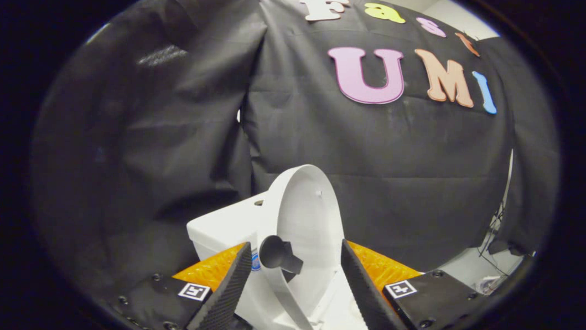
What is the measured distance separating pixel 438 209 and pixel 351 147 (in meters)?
0.505

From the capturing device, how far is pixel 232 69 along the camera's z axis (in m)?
0.522

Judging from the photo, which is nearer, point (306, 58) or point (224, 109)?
point (224, 109)

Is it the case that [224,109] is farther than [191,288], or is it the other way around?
[224,109]

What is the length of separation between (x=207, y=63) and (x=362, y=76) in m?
0.552

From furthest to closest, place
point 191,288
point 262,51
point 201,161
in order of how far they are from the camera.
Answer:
point 262,51 > point 201,161 > point 191,288

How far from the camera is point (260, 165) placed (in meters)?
0.704

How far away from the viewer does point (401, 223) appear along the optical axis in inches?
24.27

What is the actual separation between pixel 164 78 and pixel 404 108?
2.595ft

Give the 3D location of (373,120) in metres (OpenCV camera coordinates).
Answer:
(0.292, -0.192, 0.603)

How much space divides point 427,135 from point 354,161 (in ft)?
1.082

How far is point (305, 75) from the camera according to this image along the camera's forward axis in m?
0.640

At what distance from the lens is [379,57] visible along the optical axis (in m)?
0.549

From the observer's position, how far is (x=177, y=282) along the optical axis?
2.45 inches

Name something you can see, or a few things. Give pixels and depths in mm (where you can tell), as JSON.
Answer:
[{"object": "black knob", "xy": [278, 254]}, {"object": "small white toilet", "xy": [229, 228], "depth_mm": 235}, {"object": "white lid", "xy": [306, 213]}]

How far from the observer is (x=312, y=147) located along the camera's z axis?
66.5 centimetres

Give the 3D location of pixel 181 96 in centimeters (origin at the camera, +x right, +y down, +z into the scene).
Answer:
(-29.6, -21.3, 38.5)

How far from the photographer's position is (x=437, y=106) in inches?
20.83
